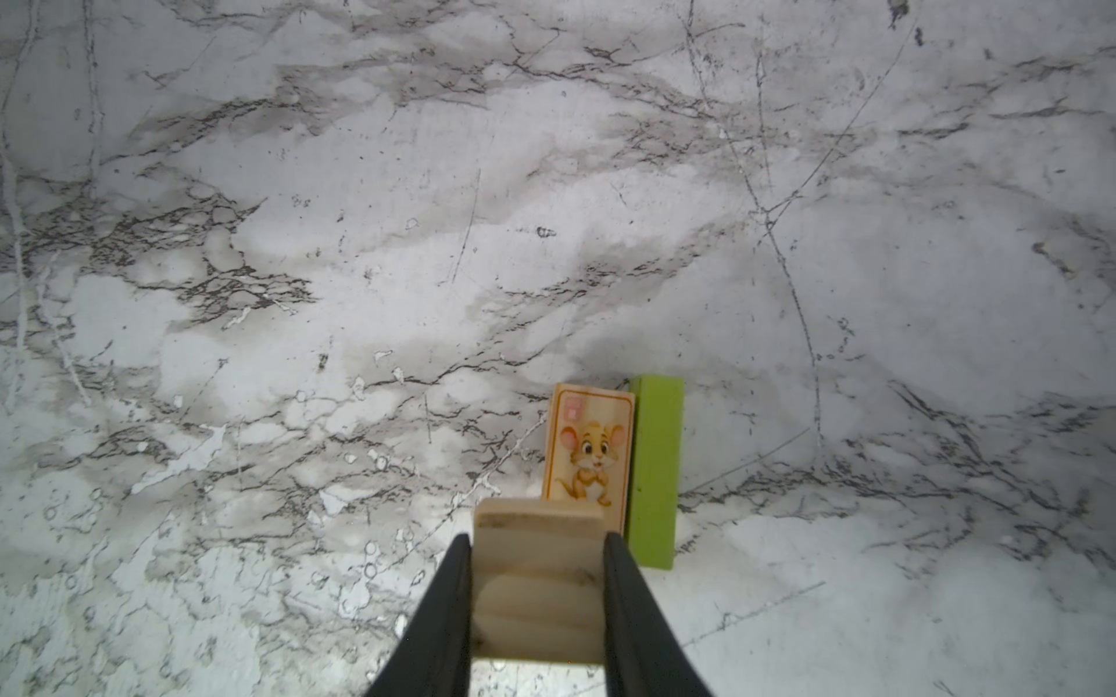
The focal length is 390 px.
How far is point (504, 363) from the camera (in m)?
0.173
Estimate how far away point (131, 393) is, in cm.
18.2
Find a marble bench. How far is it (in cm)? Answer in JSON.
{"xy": [303, 242], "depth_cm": 18.9}
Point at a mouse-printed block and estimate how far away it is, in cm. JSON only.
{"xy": [588, 451], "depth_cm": 13.6}
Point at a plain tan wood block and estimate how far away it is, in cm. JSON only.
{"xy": [539, 593], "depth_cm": 8.5}
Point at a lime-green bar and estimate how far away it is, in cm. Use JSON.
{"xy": [655, 471], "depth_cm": 13.3}
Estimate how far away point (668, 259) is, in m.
0.175
